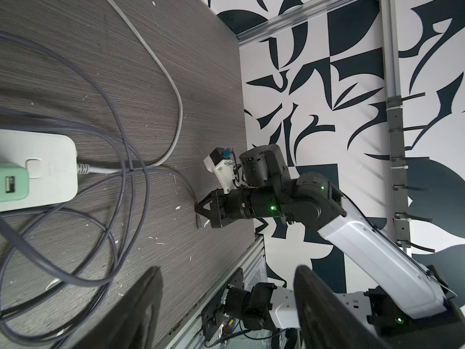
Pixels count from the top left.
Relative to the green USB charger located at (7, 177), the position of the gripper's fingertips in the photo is lower.
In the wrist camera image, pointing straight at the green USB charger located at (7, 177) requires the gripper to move up.
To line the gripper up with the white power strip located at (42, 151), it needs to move 196 millimetres to the left.
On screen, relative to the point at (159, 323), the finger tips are higher.
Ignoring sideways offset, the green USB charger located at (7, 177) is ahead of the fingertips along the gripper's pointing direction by 72 millimetres.
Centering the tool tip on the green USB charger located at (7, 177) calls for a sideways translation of 172 millimetres to the left.
